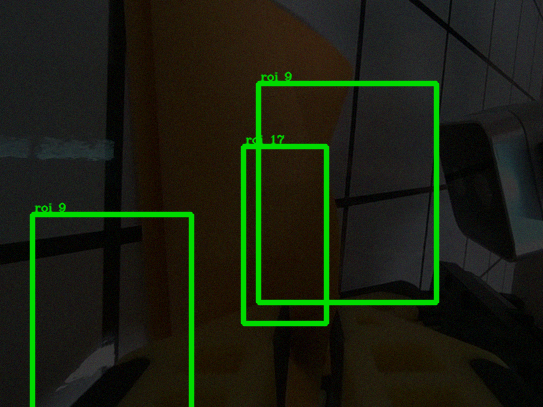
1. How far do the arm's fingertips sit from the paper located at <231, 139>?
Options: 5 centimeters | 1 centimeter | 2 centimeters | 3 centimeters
5 centimeters
